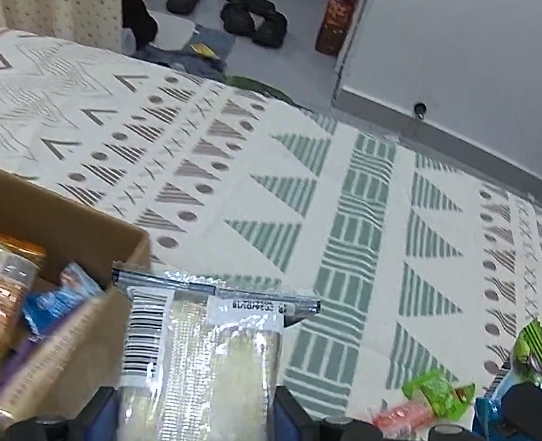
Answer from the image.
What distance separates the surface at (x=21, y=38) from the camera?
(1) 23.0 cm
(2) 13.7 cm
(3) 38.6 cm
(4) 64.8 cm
4
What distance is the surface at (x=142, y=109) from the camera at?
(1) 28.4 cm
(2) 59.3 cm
2
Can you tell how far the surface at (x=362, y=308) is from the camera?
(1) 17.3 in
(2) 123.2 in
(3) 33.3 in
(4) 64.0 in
1
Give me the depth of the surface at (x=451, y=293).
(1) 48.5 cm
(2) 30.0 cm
1
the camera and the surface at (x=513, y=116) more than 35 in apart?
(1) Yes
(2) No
1
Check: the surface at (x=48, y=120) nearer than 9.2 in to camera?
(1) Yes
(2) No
2
